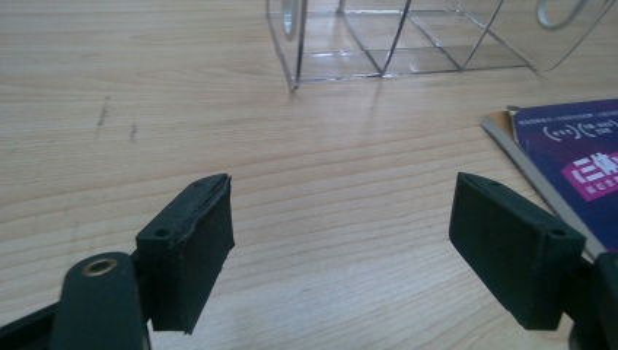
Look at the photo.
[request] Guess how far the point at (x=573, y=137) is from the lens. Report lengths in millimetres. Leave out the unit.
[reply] 225
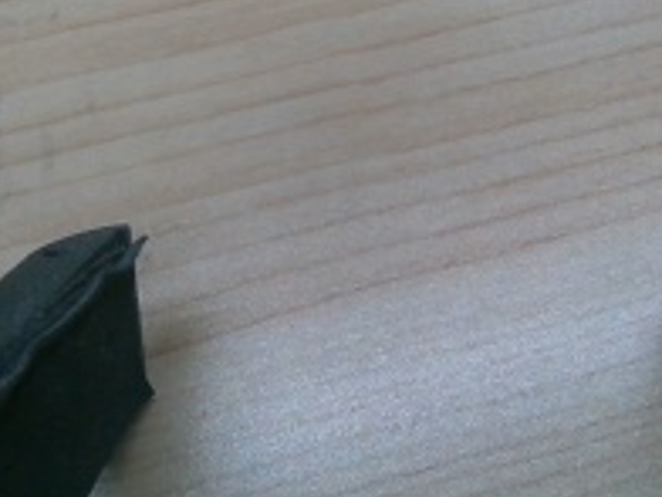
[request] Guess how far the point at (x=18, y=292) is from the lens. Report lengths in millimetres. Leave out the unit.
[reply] 74
